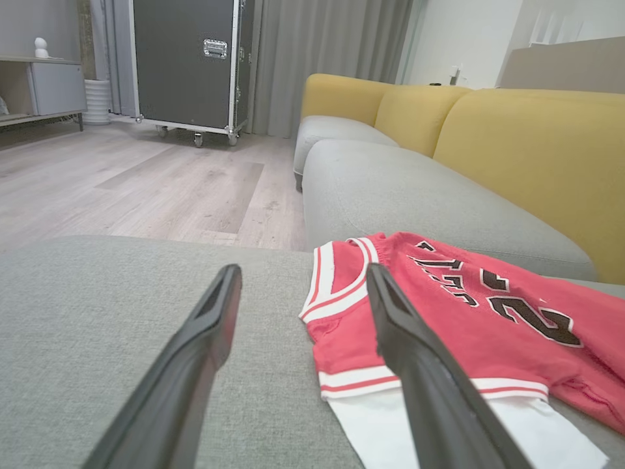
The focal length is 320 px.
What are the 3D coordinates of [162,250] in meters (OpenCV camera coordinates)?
(-0.177, 0.019, 0.369)

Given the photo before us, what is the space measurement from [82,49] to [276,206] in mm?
2325

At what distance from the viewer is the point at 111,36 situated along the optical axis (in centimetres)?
296.8

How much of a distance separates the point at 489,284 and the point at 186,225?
1.141 metres

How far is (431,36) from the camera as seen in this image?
259.6 cm

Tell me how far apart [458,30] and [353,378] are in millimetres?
2601

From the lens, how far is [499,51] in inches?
66.15

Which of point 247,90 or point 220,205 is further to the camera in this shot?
point 247,90

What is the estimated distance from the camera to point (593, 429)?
0.682 ft

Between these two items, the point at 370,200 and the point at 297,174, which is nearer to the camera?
the point at 370,200

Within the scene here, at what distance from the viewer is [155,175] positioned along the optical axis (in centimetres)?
172.7

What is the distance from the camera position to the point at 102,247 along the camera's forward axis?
0.362m

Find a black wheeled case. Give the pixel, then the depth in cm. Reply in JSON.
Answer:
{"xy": [191, 64], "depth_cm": 221.8}

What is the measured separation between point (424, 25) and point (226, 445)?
3.371 meters

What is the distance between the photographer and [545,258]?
64.6 cm

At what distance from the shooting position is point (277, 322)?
0.265m

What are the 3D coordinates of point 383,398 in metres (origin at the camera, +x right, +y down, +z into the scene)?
(0.046, 0.107, 0.204)
